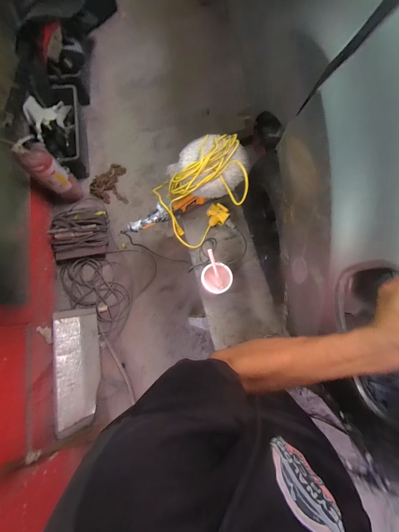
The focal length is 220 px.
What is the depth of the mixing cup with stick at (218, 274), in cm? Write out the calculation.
Opposite edges: (211, 249), (212, 294)
Physical size ≈ 15.5 cm
Size in the image = √((212 − 211)² + (294 − 249)²) = 45 px
Depth = focal length × physical size ÷ size in the image = 220 × 15.5 ÷ 45 = 75.8 cm
